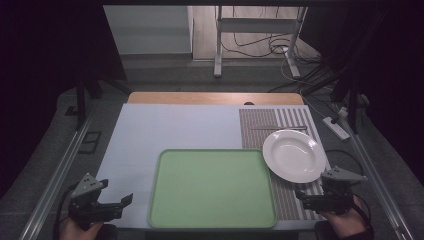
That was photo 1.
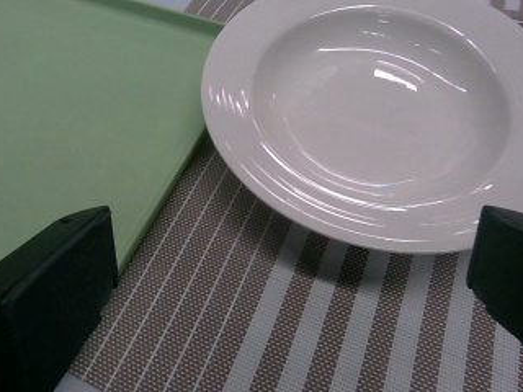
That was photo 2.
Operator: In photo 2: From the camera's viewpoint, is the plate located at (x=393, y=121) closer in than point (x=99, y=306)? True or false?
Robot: False
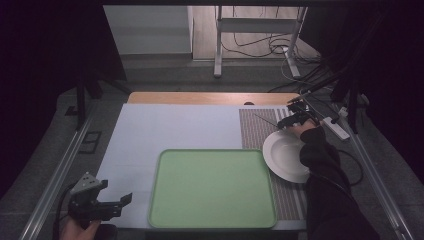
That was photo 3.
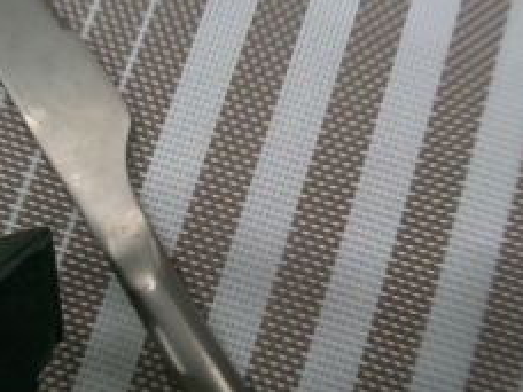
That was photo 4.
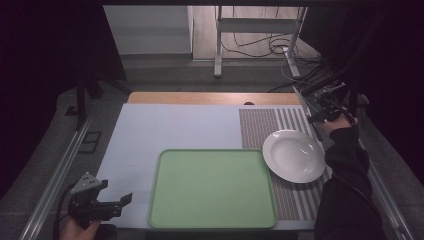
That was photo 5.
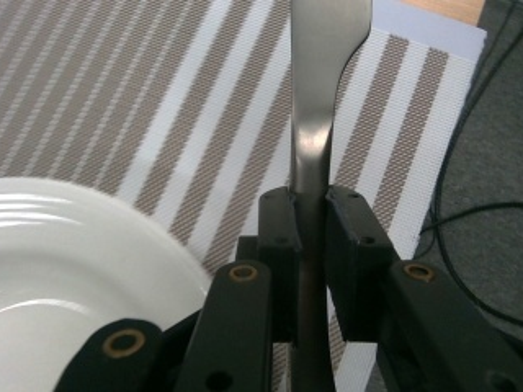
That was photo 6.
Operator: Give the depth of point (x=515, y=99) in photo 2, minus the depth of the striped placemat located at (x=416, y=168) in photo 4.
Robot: 4.0 inches
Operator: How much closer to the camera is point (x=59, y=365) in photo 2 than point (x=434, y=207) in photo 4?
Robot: 1.7 inches
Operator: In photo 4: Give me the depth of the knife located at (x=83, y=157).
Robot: Roughly 4.2 inches
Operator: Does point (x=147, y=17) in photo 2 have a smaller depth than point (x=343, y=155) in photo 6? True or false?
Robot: False
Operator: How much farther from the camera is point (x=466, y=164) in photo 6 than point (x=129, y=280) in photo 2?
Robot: 26.4 inches
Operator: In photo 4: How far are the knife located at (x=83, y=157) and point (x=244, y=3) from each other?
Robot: Roughly 2.0 inches
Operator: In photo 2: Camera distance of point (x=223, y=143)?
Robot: Roughly 7.5 inches
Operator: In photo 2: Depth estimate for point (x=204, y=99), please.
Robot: Roughly 8.0 inches
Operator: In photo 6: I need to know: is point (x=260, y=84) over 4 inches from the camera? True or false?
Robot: True
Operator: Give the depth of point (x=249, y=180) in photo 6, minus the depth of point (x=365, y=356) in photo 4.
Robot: 3.1 inches
